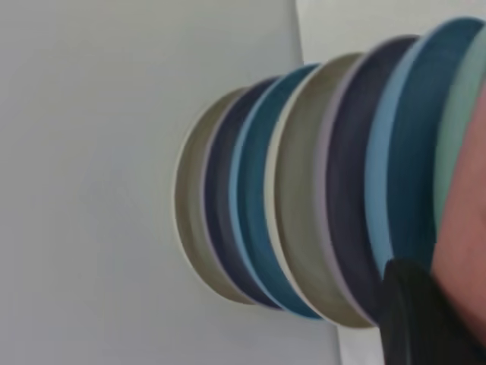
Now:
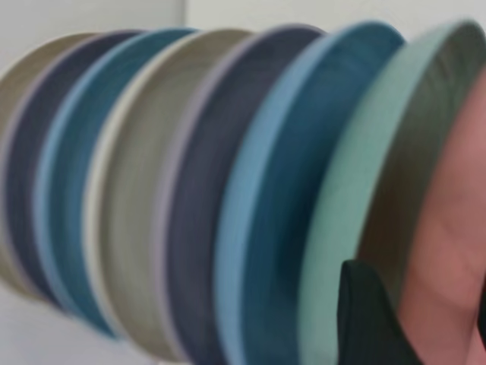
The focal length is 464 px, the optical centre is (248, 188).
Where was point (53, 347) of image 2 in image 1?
[252, 338]
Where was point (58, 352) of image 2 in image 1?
[257, 341]
